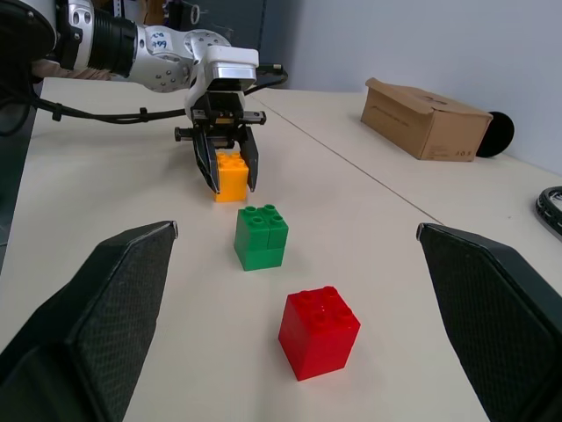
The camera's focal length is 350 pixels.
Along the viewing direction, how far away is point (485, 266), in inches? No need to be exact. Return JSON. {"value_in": 3}
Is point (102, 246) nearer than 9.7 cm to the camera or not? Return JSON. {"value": true}
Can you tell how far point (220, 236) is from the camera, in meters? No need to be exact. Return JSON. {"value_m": 0.29}
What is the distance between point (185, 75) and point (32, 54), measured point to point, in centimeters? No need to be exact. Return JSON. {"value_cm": 14}
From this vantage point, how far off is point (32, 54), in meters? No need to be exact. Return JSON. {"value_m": 0.29}
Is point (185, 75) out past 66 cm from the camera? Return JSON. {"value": false}
